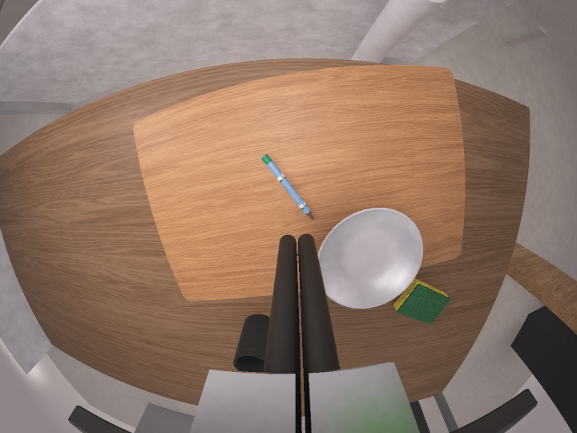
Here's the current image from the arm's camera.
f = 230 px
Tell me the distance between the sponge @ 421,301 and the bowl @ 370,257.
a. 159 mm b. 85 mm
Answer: a. 159 mm
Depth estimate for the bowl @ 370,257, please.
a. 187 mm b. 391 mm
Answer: b. 391 mm
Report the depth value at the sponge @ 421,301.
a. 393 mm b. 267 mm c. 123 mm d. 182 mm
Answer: a. 393 mm
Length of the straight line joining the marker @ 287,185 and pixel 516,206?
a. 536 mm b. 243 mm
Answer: a. 536 mm
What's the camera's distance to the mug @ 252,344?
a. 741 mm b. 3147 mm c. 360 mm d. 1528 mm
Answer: c. 360 mm
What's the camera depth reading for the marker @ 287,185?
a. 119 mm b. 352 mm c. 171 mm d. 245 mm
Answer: b. 352 mm
